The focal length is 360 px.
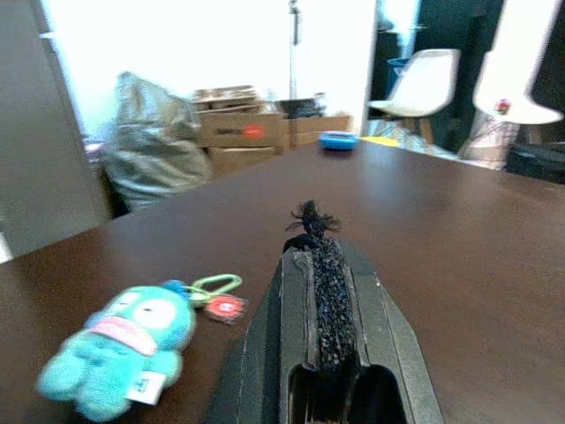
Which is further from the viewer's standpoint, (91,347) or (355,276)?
(91,347)

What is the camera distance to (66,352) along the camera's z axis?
20.6 cm

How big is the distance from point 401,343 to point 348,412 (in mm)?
17

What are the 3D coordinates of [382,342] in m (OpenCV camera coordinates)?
(0.019, 0.026, 0.070)

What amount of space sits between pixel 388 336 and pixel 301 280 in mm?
22

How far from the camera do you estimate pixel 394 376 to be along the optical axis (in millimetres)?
64

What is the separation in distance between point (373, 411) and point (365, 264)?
0.034 m

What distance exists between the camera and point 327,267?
0.287 feet

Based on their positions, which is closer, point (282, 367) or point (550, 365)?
point (282, 367)

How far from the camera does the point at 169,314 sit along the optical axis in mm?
235

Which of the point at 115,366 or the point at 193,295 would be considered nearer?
the point at 115,366

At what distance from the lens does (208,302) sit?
293 mm

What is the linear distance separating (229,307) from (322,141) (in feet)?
1.562

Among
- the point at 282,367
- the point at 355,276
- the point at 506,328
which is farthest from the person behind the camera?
the point at 506,328

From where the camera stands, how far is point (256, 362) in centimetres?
6.8

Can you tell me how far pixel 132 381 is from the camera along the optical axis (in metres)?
0.198

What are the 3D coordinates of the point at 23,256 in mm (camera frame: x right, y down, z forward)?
(-275, 49, 375)

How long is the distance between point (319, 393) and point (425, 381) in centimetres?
2.0

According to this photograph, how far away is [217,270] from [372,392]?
28.2 cm

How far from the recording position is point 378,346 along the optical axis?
0.069 m

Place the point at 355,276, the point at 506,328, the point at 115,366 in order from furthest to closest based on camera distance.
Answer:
the point at 506,328
the point at 115,366
the point at 355,276

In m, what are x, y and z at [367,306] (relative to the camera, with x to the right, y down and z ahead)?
(0.018, 0.021, 0.077)

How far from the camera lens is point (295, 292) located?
79 mm
